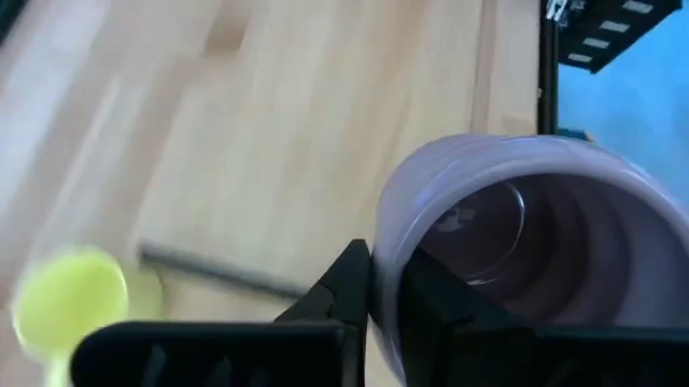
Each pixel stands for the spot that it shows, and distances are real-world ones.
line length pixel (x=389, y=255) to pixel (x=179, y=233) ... 37.2 cm
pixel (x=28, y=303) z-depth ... 28.5 cm
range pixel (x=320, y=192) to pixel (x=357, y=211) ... 3.3 cm
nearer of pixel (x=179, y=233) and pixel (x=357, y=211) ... pixel (x=357, y=211)
